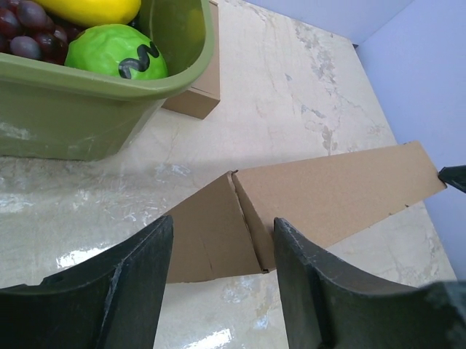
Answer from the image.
Operator: The paper box @ (x=330, y=196): nearer than 20 centimeters to the end effector's fingertips?
Robot: yes
Operator: The green fruit: nearer than 40 centimeters to the end effector's fingertips?
Robot: yes
